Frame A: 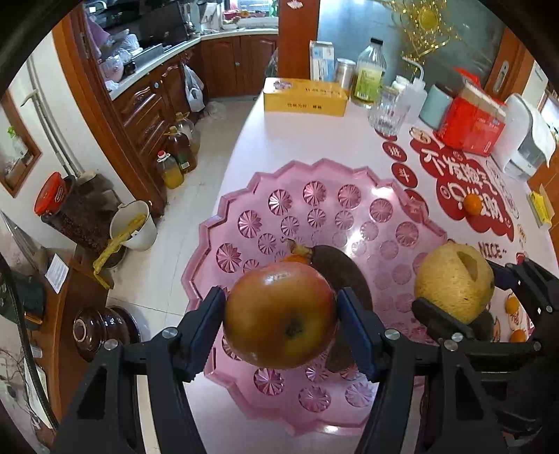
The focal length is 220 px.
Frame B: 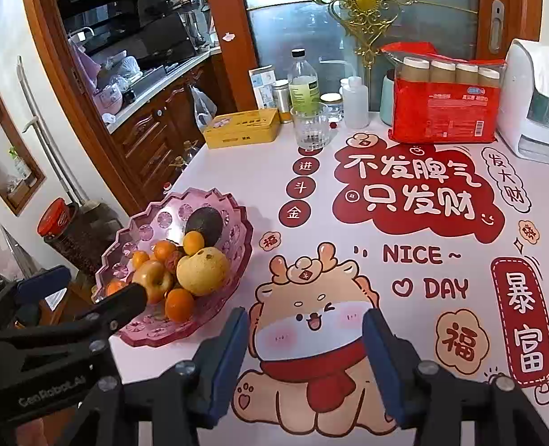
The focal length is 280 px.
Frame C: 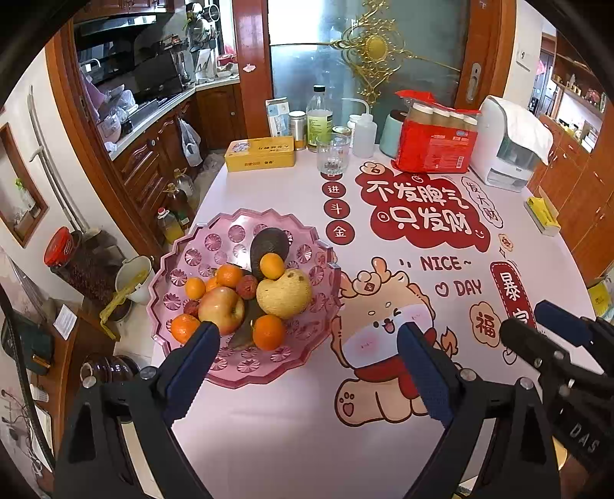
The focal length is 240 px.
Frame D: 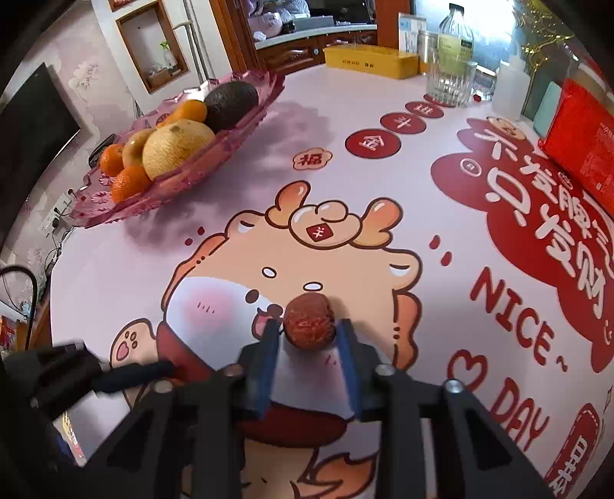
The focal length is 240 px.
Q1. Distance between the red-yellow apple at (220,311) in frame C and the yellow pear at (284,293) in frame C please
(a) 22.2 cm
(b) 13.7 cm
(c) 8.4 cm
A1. c

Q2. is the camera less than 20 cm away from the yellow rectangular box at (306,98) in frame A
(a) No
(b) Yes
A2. a

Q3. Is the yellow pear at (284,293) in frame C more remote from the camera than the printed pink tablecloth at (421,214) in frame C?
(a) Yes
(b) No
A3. b

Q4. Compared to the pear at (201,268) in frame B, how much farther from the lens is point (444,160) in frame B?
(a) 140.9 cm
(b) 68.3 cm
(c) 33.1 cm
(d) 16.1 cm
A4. d

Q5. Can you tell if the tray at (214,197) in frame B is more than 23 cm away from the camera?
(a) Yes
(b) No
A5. a

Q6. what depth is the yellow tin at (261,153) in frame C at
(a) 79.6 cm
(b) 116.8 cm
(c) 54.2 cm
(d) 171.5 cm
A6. c

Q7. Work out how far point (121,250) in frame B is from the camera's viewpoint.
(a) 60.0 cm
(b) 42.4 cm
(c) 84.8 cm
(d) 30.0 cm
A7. b

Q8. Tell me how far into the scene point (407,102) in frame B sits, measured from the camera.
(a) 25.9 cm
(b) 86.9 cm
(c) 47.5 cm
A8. c

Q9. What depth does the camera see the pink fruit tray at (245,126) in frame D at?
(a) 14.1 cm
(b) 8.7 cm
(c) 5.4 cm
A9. a

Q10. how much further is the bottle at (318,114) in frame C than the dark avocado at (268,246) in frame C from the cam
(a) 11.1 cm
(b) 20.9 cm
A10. b

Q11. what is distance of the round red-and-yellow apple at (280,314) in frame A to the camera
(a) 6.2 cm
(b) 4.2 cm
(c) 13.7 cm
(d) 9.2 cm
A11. d

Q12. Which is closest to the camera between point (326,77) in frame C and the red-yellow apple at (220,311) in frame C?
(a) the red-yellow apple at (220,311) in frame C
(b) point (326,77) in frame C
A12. a

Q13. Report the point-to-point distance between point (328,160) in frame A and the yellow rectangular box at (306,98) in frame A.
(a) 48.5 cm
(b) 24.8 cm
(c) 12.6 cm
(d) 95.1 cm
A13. b

